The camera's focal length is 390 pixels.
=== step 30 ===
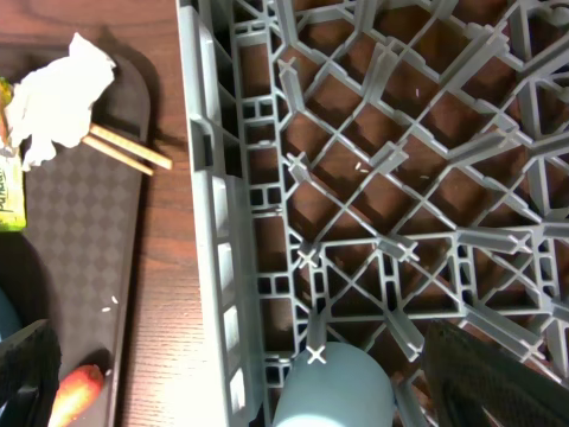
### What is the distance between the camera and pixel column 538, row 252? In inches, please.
10.8 in.

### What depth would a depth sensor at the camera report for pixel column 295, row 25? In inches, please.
10.5 in.

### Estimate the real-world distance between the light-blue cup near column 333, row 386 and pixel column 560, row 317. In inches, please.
6.2 in.

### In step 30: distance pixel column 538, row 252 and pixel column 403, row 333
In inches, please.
4.7 in.

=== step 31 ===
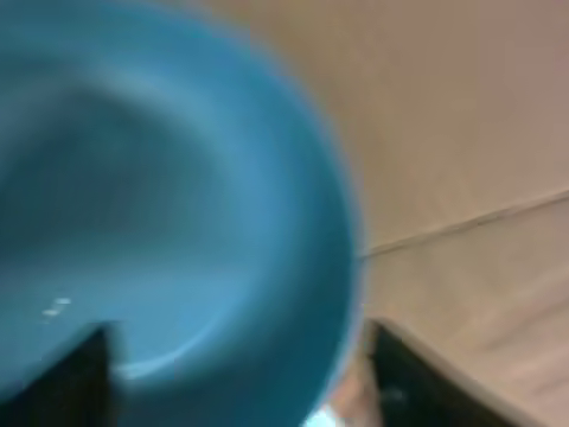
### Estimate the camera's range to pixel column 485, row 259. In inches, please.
8.5 in.

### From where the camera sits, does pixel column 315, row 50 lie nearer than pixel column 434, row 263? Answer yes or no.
Yes.

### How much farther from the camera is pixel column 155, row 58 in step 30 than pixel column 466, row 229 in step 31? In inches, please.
4.1 in.

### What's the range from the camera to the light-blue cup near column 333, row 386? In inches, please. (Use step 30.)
8.7 in.

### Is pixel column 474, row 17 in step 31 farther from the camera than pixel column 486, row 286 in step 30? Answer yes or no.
No.

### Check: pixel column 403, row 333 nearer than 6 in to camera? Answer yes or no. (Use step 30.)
No.

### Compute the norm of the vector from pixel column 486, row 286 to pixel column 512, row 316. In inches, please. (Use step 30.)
1.0 in.

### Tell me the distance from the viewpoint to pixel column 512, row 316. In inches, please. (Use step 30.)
10.9 in.

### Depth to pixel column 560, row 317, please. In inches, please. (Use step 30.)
10.4 in.

